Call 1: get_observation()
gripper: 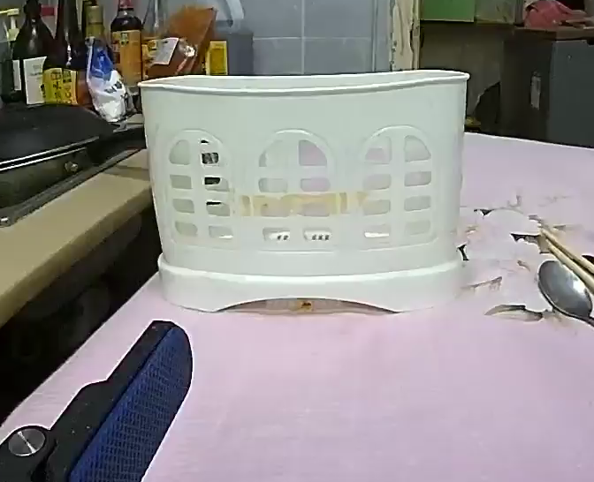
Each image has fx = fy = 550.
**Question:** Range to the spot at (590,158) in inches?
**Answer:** Approx. 21.9 inches.

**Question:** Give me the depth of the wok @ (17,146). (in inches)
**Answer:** Approx. 22.5 inches.

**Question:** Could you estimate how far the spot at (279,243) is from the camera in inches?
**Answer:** Approx. 11.6 inches.

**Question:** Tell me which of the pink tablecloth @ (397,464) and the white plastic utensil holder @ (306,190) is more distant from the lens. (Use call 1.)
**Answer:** The white plastic utensil holder.

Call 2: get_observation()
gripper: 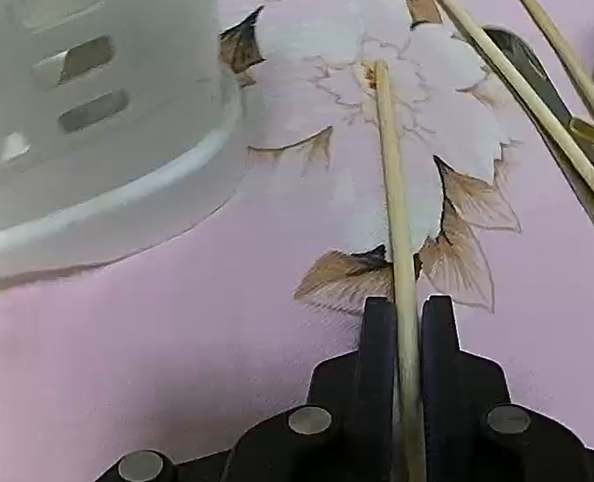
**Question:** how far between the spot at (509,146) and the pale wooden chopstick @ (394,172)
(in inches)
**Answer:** Approx. 1.8 inches.

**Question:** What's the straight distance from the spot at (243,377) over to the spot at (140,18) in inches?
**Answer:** Approx. 3.5 inches.

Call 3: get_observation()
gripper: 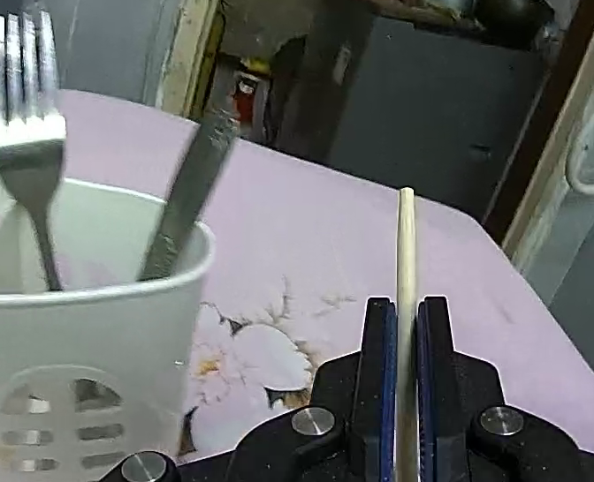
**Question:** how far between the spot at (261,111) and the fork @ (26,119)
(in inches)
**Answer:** Approx. 67.0 inches.

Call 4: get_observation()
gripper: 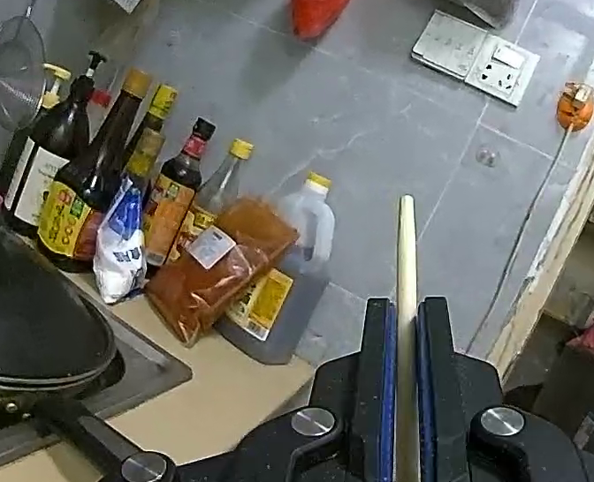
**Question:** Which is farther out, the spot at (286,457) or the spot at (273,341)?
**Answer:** The spot at (273,341).

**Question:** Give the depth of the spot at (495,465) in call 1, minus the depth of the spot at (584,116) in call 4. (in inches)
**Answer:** -18.5 inches.

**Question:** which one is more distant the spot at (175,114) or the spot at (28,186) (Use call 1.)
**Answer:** The spot at (28,186).

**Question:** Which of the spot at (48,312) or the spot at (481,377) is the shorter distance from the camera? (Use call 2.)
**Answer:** The spot at (481,377).

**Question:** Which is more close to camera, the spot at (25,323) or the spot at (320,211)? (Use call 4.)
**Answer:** The spot at (25,323).

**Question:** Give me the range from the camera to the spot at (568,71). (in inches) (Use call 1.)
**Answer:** Approx. 45.5 inches.

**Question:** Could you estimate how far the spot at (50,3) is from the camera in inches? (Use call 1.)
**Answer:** Approx. 33.4 inches.

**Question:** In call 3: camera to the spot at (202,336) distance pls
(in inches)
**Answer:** Approx. 11.9 inches.

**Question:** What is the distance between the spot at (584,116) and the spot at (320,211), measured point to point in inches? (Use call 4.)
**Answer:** Approx. 15.2 inches.

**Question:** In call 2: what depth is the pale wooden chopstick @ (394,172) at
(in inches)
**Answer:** Approx. 6.2 inches.

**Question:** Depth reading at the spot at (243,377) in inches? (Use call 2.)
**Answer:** Approx. 5.3 inches.

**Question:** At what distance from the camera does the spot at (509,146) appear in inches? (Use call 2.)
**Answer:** Approx. 6.7 inches.

